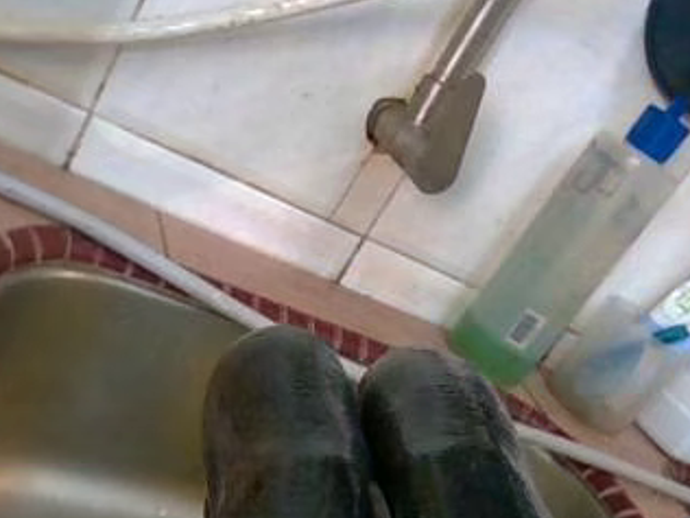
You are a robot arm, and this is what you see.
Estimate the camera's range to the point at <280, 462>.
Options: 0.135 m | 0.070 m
0.070 m
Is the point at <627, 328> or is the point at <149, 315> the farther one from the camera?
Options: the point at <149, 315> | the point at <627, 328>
the point at <627, 328>
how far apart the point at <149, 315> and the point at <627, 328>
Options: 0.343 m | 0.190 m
0.343 m
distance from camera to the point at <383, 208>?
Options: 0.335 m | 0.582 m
0.582 m
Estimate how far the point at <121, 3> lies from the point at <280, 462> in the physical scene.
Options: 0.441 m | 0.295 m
0.441 m
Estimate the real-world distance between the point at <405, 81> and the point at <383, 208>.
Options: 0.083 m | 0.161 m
0.083 m
